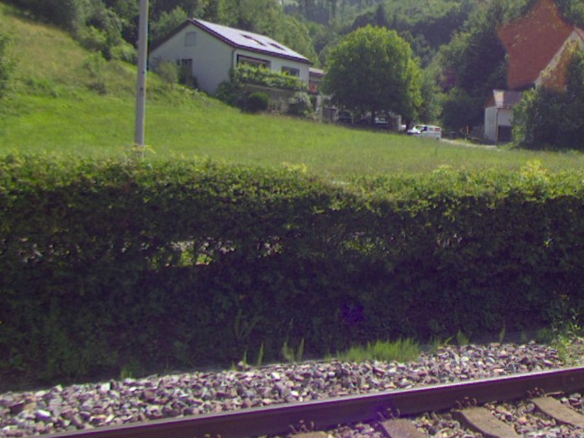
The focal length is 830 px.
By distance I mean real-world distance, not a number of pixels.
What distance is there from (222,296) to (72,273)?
129cm

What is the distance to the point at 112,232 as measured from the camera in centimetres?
726

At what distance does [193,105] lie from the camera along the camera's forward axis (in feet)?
251

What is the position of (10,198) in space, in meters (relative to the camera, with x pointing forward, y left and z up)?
(6.72, 2.14, 0.16)

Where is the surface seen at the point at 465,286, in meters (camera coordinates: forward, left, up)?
(8.51, -1.80, -0.68)

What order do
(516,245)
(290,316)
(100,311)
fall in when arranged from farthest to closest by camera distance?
(516,245) > (290,316) > (100,311)

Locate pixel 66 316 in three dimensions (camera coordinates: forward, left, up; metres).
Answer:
(7.19, 1.83, -0.77)

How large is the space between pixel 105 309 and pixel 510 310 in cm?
409

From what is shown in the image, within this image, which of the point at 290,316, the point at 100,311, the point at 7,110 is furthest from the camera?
the point at 7,110

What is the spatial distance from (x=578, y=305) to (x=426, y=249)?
215cm

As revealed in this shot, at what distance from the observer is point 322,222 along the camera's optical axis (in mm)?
7630

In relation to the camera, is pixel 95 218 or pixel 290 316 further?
pixel 290 316

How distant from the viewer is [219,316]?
757cm

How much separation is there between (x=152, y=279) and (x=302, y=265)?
4.49 feet

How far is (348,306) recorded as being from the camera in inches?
317

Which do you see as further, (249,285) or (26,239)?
(249,285)

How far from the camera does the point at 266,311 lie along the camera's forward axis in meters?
7.75

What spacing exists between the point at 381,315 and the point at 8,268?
3.36 metres

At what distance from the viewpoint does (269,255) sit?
757cm

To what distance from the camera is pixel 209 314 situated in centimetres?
752

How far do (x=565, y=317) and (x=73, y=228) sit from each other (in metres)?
5.08

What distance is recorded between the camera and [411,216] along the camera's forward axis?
312 inches

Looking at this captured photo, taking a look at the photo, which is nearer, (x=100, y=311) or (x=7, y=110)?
(x=100, y=311)
